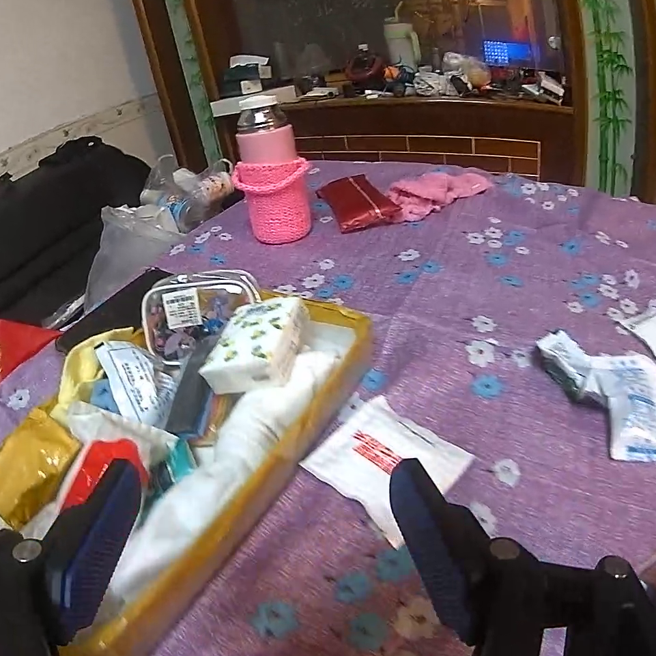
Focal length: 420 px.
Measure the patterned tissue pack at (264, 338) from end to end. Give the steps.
Real span ≈ 7.9 cm
Opposite edges: (231, 394), (290, 296)
Span in the image = √((290 − 231)² + (394 − 296)²) = 114 px
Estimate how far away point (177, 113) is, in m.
1.501
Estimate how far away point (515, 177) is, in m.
0.547
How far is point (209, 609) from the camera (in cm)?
18.9
